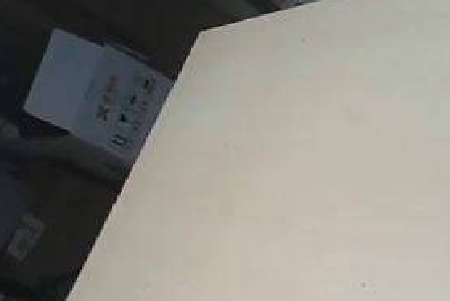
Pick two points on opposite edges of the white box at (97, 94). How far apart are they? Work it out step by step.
True size ≈ 25.8 cm
Edges: (71, 159), (116, 49)
Apparent size = √((116 - 71)² + (159 - 49)²) = 119 px
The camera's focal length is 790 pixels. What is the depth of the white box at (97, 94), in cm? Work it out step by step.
Depth = focal length · true size / apparent size = 790 · 25.8 / 119 = 171.3 cm
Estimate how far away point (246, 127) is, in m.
0.779
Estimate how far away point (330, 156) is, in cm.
63.5
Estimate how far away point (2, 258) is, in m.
1.931
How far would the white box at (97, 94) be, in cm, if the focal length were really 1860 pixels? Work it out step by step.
Depth = focal length · true size / apparent size = 1860 · 25.8 / 119 = 403.3 cm
